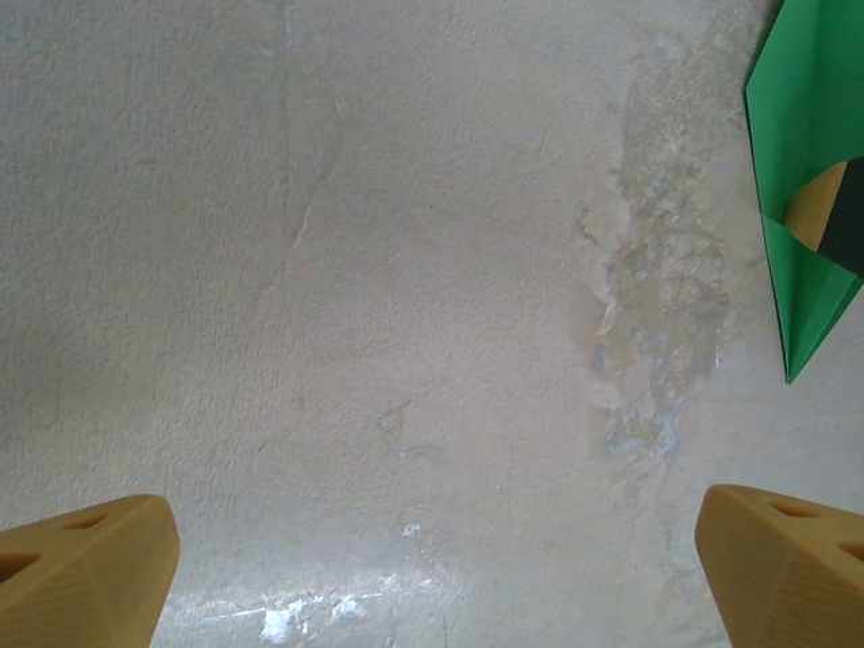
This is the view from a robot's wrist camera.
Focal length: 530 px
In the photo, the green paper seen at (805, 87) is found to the right of the gripper.
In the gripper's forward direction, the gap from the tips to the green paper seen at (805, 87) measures 7.3 inches.
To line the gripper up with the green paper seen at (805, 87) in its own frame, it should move 6.5 inches to the right and 2.5 inches up.
